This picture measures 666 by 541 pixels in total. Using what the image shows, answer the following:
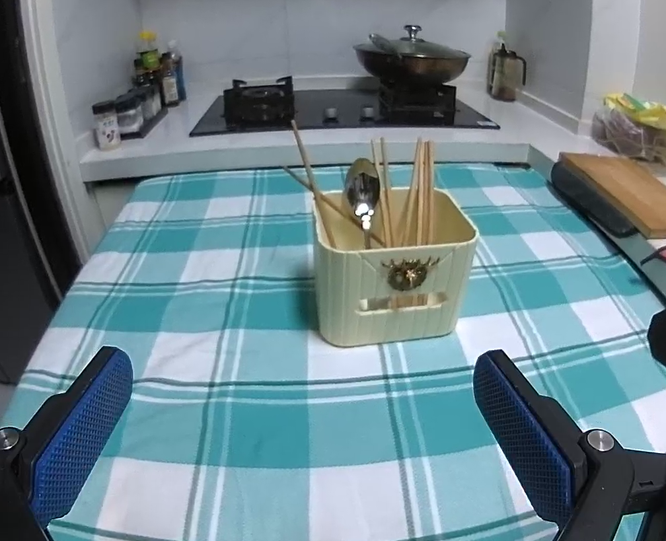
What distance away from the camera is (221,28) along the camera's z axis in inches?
43.40

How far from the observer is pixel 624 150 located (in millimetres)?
782

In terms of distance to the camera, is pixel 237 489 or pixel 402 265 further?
pixel 402 265

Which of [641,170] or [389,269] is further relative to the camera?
[641,170]

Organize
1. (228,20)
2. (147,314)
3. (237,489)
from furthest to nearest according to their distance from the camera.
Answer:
(228,20)
(147,314)
(237,489)

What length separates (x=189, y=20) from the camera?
3.514 ft

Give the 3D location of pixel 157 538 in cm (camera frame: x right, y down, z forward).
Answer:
(-13.2, 21.7, 25.0)

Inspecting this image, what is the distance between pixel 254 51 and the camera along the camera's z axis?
1.162 metres

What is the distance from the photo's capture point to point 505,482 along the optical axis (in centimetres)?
29.7

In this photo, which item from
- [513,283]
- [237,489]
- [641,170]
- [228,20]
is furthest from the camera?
[228,20]

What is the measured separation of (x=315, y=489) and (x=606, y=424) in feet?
0.968

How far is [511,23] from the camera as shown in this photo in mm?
1112

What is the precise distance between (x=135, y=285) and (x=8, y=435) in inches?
19.32

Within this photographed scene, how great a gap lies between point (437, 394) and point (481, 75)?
50.14 inches

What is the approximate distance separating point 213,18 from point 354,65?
492 millimetres

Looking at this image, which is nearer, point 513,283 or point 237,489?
point 237,489

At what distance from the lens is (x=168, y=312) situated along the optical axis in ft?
1.541

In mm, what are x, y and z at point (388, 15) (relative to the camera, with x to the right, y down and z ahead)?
(195, -816, 1128)

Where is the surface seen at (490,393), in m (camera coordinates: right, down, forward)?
(0.043, 0.034, 0.102)

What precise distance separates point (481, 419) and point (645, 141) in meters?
0.846

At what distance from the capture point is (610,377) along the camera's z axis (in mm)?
375

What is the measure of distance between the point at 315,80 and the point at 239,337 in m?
1.059

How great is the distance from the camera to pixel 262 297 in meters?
0.497
